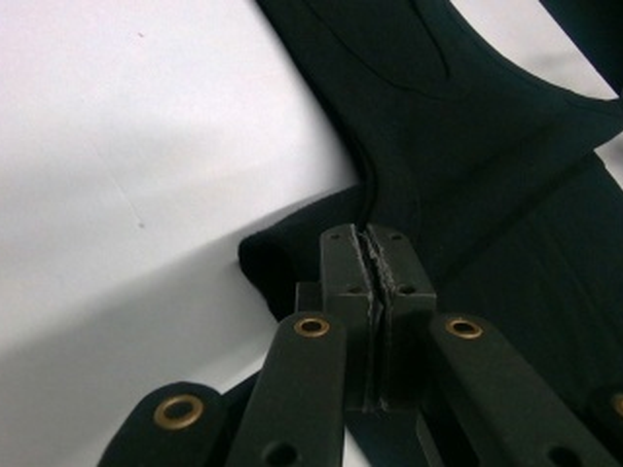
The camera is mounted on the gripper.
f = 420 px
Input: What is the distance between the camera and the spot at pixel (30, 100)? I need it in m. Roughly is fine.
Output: 0.13 m
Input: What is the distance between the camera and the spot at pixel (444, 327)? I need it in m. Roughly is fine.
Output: 0.07 m
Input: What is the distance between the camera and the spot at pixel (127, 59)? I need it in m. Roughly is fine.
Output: 0.16 m
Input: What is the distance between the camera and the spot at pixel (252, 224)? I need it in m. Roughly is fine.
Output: 0.15 m
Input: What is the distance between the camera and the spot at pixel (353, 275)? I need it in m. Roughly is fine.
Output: 0.09 m
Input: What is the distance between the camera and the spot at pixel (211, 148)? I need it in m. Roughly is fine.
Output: 0.16 m
